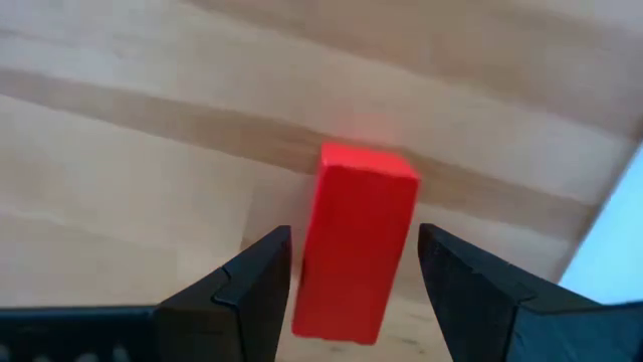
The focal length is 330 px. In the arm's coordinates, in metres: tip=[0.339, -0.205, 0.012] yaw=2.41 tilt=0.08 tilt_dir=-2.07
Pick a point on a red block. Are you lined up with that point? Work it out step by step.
Red block: at (369, 181)
Going straight down, the gripper lands at: (359, 237)
Offset right in the picture: about 0.001 m
Offset up in the picture: about 0.023 m
Picture right, in the arm's axes = (cos(yaw), sin(yaw)) = (cos(2.41), sin(2.41)) = (-0.744, 0.668)
Picture up, in the arm's axes = (-sin(yaw), cos(yaw)) = (-0.668, -0.744)
Move = offset right * picture right + offset up * picture up = 0.001 * (-0.744, 0.668) + 0.023 * (-0.668, -0.744) = (-0.016, -0.016) m
Target = tip + move = (0.339, -0.205) + (-0.016, -0.016) = (0.323, -0.221) m
Length of the move = sqrt((-0.016)^2 + (-0.016)^2) = 0.023 m
Lined up (within 0.02 m)? 0.023 >= 0.02, so no
